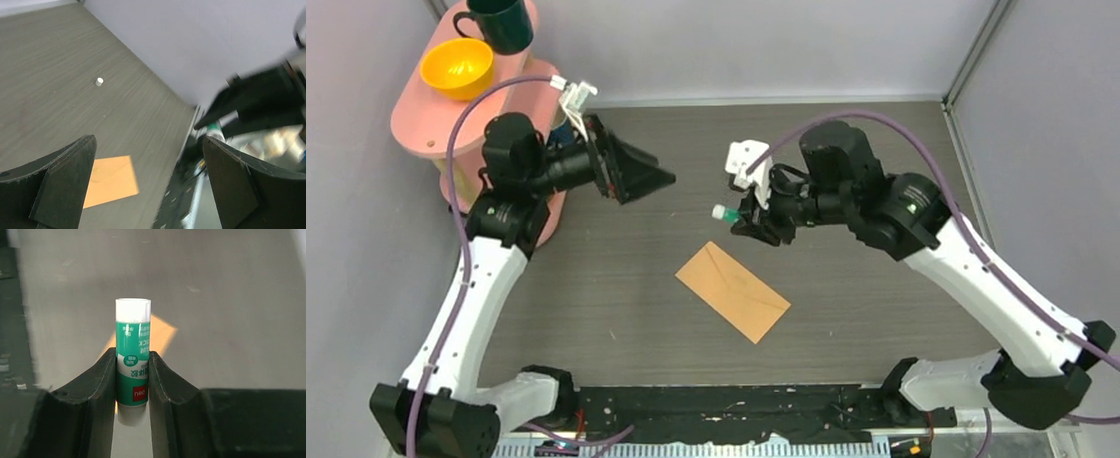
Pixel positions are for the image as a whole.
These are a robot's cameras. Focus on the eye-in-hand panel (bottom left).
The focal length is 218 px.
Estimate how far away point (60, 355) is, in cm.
44.6
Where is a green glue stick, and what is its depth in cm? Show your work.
Pixel: (133, 341)
Endpoints: (133, 299), (133, 426)
Apparent size = 426 − 299 = 127 px
Physical size ≈ 7.2 cm
Depth = focal length × physical size / apparent size = 218 × 7.2 / 127 = 12.4 cm
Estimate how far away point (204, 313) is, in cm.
51.0
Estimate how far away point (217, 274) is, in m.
0.532
